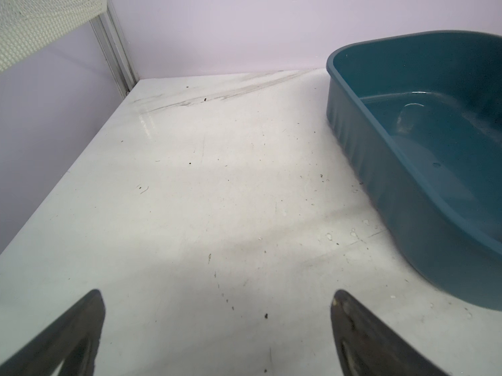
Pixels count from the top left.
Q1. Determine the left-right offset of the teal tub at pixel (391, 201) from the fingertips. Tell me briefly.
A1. For the teal tub at pixel (391, 201): 121 millimeters to the right.

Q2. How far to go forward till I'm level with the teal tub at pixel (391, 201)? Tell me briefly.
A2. 70 millimeters forward.

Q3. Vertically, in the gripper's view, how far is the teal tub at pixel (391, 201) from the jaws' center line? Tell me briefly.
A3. It's 3 millimeters up.

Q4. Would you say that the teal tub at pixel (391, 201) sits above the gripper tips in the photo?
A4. Yes.

